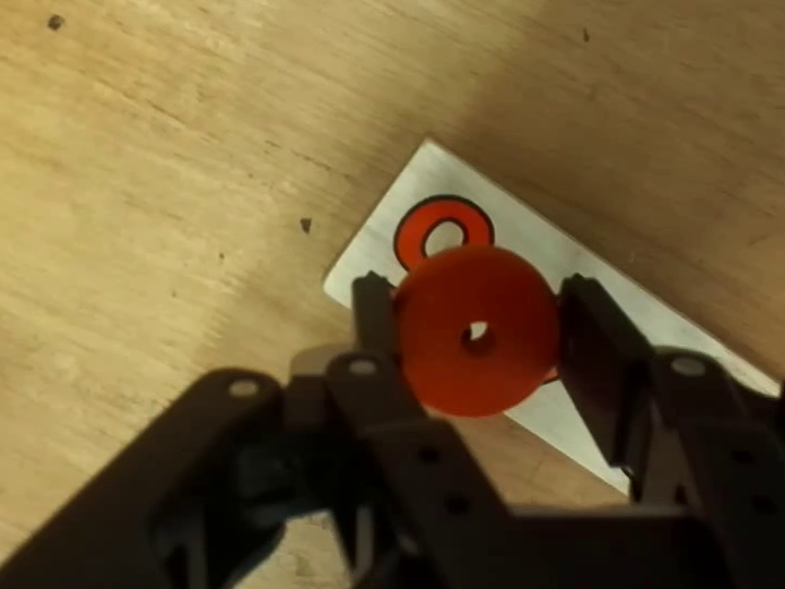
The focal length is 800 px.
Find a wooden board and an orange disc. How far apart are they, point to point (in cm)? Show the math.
Wooden board: at (642, 4), depth ≈ 21.5 cm
Orange disc: at (473, 299), depth ≈ 16.3 cm
Offset in the image plane ≈ 9.2 cm
Depth offset = 21.5 - 16.3 = 5.2 cm
Total distance = √(offset in the image plane² + depth offset²) = √(9.2² + 5.2²) = 10.6 cm
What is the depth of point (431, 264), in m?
0.166
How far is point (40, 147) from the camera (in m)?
0.239
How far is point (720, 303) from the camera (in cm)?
23.5
